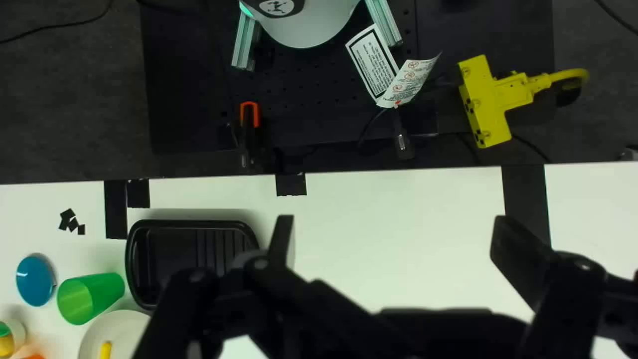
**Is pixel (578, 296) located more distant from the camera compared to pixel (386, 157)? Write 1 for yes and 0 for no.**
0

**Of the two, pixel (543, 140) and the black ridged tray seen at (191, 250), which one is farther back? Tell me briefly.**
The more distant is pixel (543, 140).

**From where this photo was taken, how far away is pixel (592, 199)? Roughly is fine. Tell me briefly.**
About 18 inches.

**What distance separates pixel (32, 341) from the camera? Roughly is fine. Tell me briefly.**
Its depth is about 29 inches.

